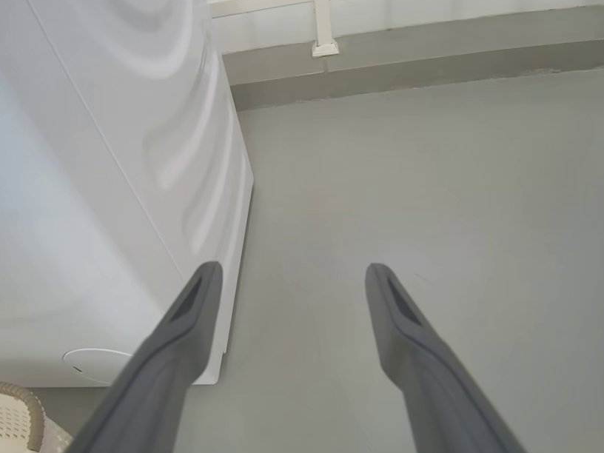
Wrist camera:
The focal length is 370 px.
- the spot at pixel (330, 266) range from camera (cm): 58.5
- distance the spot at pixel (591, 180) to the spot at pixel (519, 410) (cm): 44.9
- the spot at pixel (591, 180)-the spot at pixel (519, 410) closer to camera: spot at pixel (519, 410)
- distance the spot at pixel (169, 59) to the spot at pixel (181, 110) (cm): 5.2
